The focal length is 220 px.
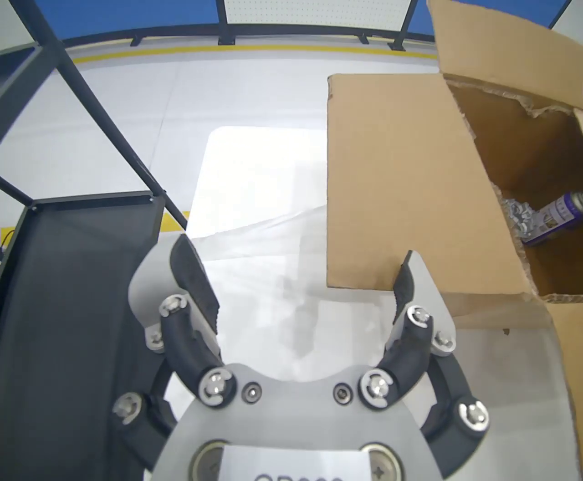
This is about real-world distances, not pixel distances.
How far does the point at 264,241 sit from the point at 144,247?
363mm

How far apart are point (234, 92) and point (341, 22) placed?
3.617 feet

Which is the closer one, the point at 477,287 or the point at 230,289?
the point at 477,287

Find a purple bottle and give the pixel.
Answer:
(562, 212)

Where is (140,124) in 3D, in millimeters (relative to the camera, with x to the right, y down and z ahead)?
(-953, -715, 1278)

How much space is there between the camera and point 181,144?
1216mm

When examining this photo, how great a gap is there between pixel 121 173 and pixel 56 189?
33.1cm

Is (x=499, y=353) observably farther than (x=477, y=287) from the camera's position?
Yes

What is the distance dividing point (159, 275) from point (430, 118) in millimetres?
236

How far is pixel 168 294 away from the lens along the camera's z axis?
0.08 meters

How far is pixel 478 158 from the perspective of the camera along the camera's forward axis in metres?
0.16

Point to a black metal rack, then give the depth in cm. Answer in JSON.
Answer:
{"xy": [68, 281], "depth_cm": 45.2}

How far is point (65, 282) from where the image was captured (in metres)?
0.45

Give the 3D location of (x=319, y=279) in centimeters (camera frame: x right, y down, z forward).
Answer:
(3.2, 5.0, 28.2)

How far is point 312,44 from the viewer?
1.75m

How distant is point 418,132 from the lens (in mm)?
179

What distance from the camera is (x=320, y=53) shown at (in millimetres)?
1691

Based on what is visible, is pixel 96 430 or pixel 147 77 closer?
pixel 96 430

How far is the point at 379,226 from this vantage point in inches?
5.66
